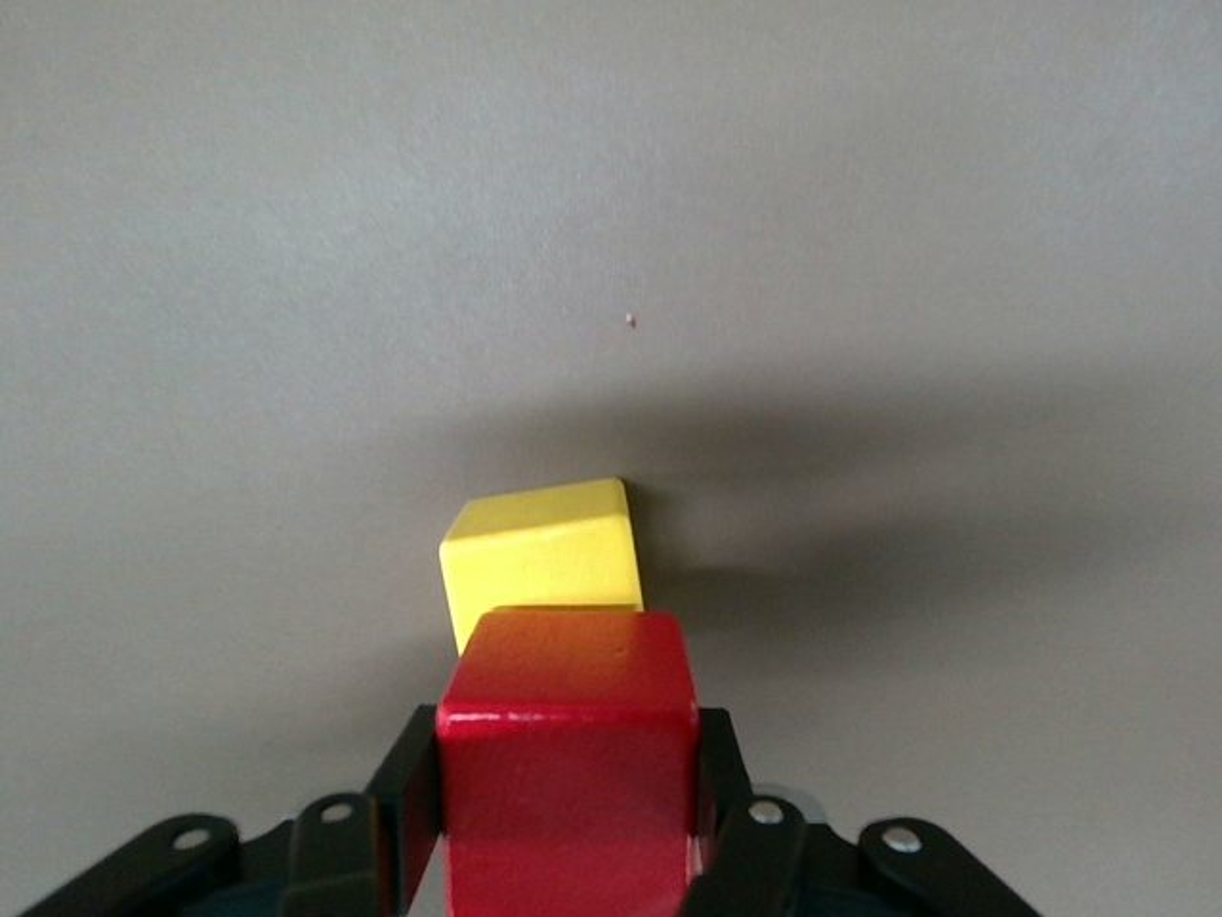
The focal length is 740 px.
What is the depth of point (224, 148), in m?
0.21
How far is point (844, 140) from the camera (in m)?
0.22
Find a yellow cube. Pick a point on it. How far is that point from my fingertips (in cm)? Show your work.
Where the fingertips would meet: at (570, 746), depth ≈ 16.4 cm
Yellow cube: at (545, 554), depth ≈ 18.9 cm
Ahead = object depth - fingertip depth = 18.9 - 16.4 = 2.5 cm
Right of the fingertips ≈ -0.8 cm
Down from the fingertips ≈ -4.0 cm
Total distance = √(ahead² + right² + down²) = √(2.5² + (-0.8)² + (-4.0)²) = 4.8 cm
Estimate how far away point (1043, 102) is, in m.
0.22
